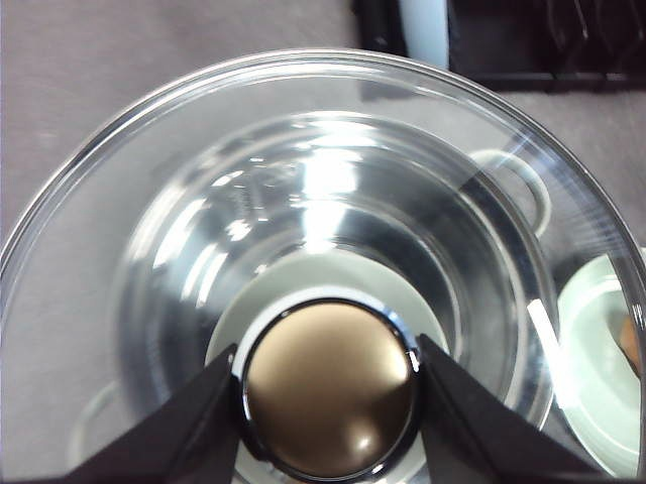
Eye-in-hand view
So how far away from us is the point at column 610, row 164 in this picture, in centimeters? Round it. 46 cm.
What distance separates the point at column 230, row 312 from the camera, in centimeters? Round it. 13 cm.
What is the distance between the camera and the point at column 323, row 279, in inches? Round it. 5 in.
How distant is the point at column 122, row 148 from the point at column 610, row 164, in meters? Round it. 0.46 m.
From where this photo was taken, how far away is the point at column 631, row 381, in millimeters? 396 mm.
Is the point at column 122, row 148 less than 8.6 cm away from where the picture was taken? No.
